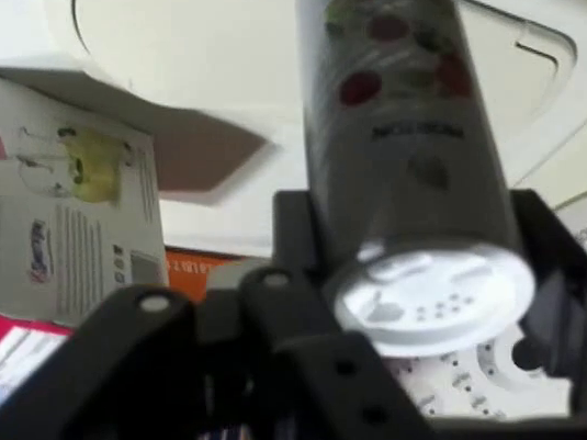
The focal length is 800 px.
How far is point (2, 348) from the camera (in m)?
0.383
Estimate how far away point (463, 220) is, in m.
0.142
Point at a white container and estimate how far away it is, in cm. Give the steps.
Pixel: (395, 91)
Edge pixels: (307, 173), (488, 123)
Apparent size = sqrt((488 - 307)^2 + (173 - 123)^2) = 188 px
Physical size ≈ 3.8 cm
Depth = focal length * physical size / apparent size = 800 * 3.8 / 188 = 16.2 cm
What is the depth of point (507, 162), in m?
0.587
